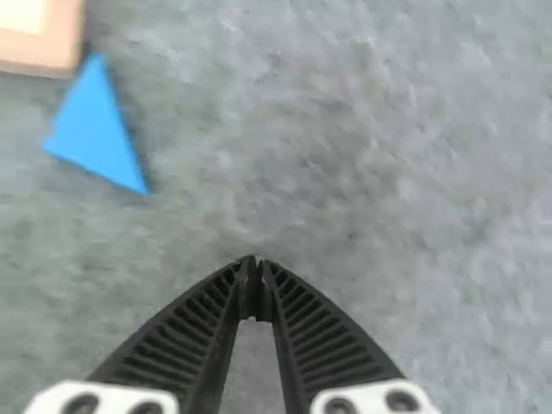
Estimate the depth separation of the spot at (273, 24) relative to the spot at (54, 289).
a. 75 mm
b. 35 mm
b.
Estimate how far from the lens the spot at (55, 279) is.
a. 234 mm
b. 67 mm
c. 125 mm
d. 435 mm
c.
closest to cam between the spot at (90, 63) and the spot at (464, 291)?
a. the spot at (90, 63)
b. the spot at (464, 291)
a.
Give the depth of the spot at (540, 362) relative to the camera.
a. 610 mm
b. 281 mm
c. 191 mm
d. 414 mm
c.
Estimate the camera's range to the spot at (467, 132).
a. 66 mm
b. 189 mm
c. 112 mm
b.
